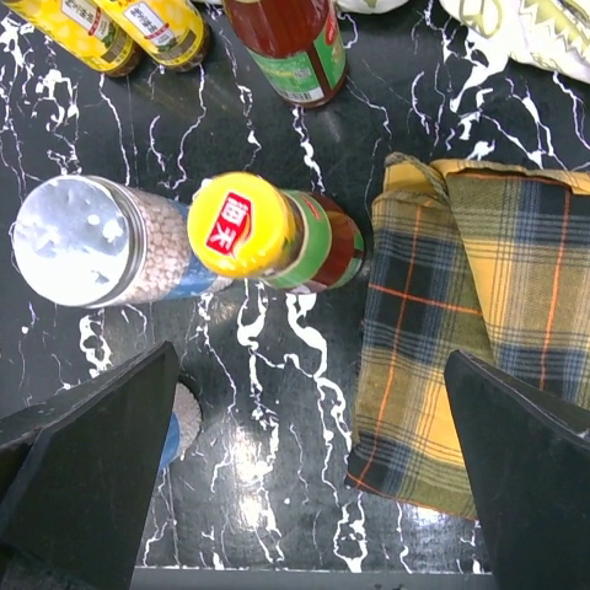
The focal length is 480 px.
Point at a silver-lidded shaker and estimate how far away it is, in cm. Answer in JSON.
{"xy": [98, 242], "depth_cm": 20.1}
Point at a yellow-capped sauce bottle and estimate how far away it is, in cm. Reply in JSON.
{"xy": [74, 23], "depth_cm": 28.7}
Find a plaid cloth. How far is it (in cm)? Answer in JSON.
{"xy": [554, 275], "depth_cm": 26.4}
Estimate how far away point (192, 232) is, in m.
0.151
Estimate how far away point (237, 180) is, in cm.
14.8
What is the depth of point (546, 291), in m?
0.265
